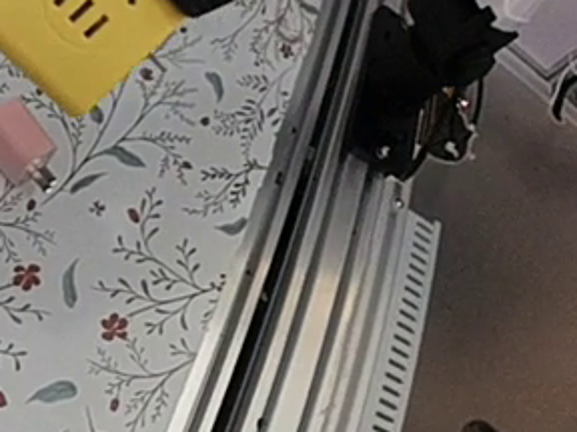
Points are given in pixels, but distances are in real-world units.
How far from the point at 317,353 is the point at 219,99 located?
210 mm

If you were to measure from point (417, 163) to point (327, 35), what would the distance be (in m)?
0.148

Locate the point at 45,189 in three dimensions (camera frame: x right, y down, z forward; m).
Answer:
(-0.156, -0.016, 0.420)

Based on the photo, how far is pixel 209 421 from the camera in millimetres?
428

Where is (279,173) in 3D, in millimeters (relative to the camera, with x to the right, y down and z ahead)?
(-7, -34, 535)

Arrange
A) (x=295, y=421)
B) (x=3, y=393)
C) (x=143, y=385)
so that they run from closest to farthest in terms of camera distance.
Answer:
(x=3, y=393)
(x=143, y=385)
(x=295, y=421)

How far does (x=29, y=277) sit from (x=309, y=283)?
0.678 ft

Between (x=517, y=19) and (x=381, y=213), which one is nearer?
(x=517, y=19)

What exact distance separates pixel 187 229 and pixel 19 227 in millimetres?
119

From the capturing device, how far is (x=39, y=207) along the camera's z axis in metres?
0.416

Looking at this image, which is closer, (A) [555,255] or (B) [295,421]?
(B) [295,421]

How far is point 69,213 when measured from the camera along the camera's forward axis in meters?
0.426

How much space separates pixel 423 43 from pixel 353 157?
11.6 cm

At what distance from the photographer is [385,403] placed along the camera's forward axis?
506 mm

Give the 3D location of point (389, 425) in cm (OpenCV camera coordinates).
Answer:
(7.9, 15.8, 50.1)

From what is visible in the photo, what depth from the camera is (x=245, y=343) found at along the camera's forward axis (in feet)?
1.526

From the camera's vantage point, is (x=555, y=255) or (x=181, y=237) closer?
(x=181, y=237)

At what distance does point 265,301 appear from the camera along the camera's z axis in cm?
48.7

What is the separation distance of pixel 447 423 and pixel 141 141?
12.95 inches

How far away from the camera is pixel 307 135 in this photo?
567 mm

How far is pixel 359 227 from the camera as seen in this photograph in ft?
1.826

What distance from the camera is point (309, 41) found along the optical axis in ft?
2.019

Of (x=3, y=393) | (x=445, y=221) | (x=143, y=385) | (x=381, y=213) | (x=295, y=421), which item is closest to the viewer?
(x=3, y=393)
